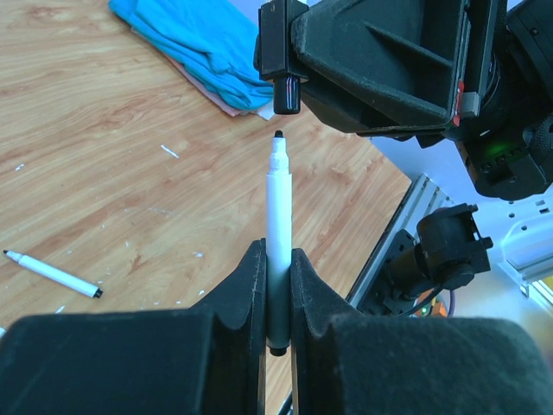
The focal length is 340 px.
Q1. Which is at a greater distance from the camera, the surface at <330, 67> or the surface at <209, 48>?
A1. the surface at <209, 48>

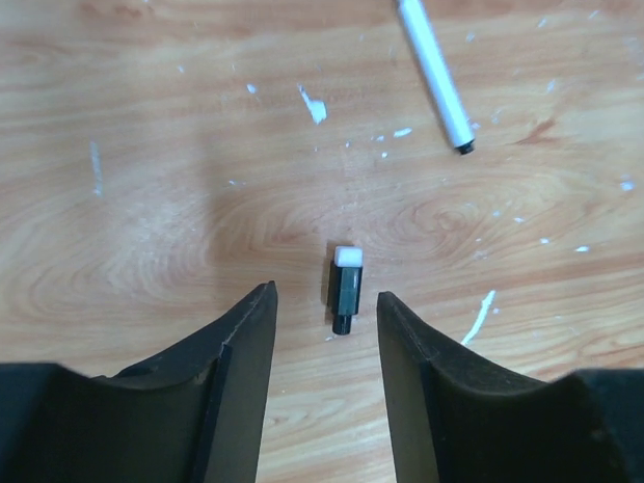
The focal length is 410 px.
Q2. Which is at a greater distance from the camera, the surface at <508, 402> or the surface at <451, 131>?
A2. the surface at <451, 131>

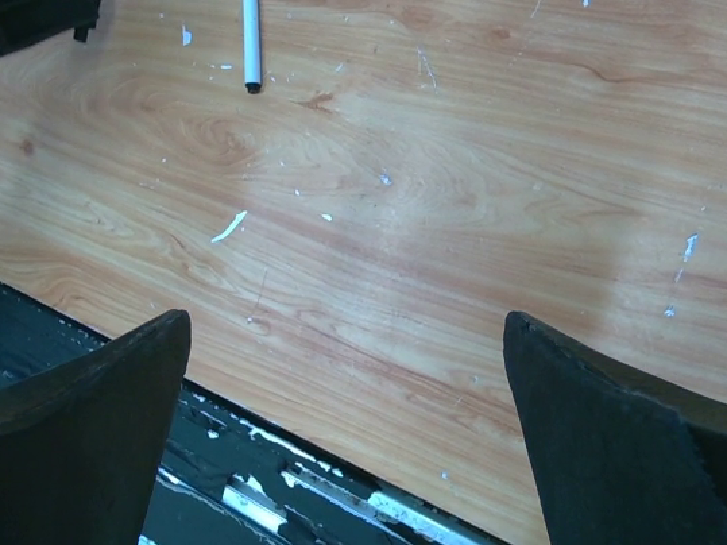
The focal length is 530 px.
Q3. Which is at a greater distance from the camera, the surface at <6, 193> or the surface at <677, 341>?
A3. the surface at <6, 193>

